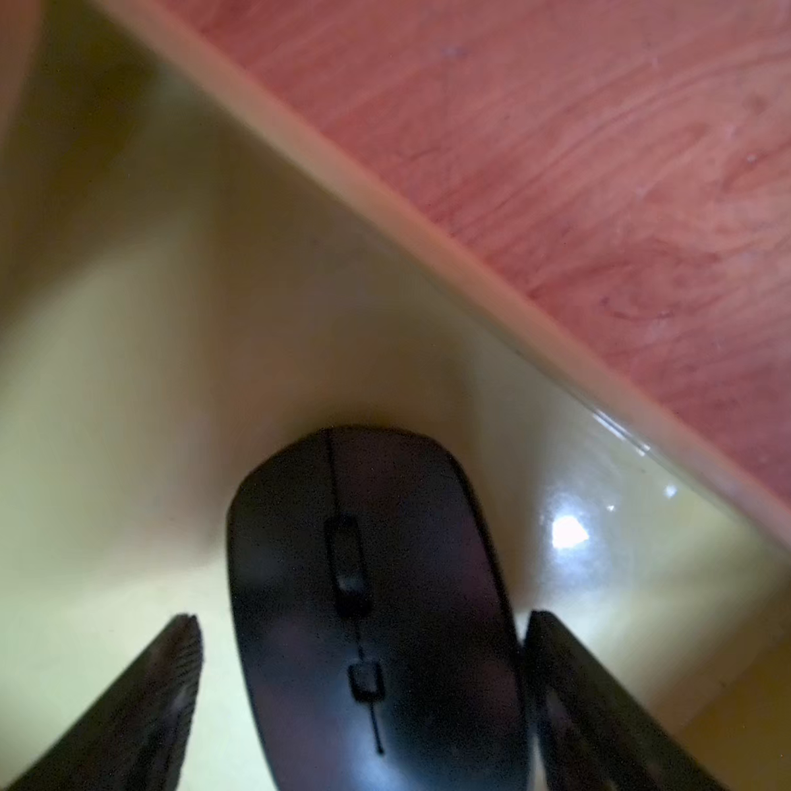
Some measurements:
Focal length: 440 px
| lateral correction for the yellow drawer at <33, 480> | left |
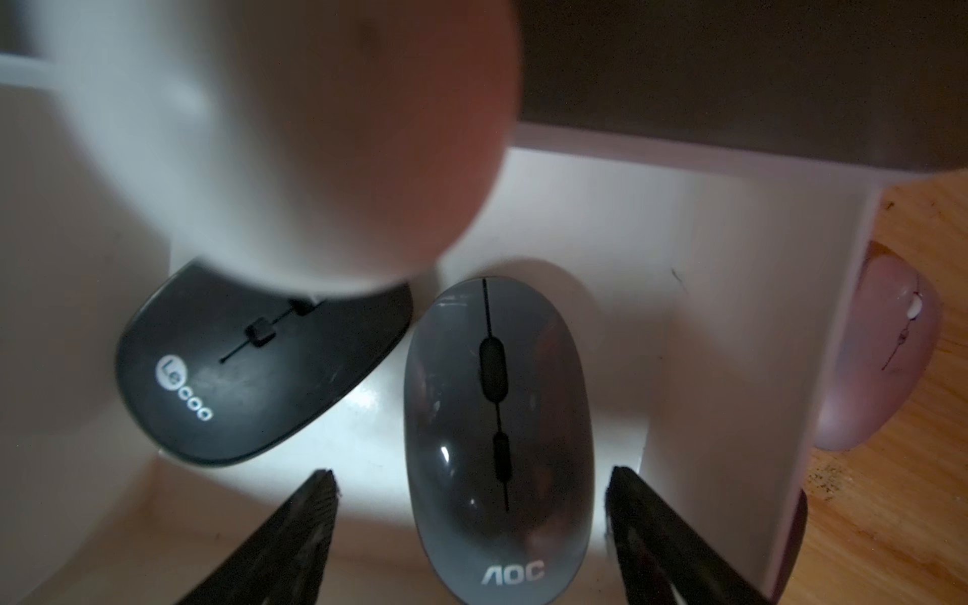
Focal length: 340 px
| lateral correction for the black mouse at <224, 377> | left |
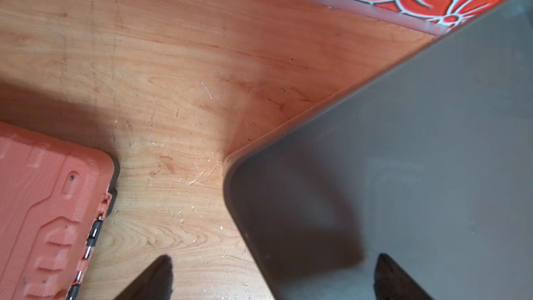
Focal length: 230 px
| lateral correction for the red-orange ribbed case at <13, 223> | left |
